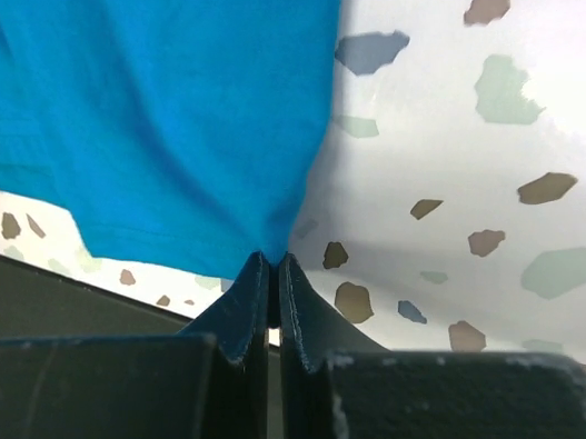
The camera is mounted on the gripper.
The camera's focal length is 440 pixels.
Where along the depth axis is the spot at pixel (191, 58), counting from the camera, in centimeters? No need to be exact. approximately 14 cm
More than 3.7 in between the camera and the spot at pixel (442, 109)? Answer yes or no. yes
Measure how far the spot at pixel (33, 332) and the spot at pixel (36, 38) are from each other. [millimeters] approximately 179 mm
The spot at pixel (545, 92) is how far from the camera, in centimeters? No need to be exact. approximately 11 cm
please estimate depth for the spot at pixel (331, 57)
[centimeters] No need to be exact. approximately 12 cm
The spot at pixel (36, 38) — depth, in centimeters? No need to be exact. approximately 14 cm
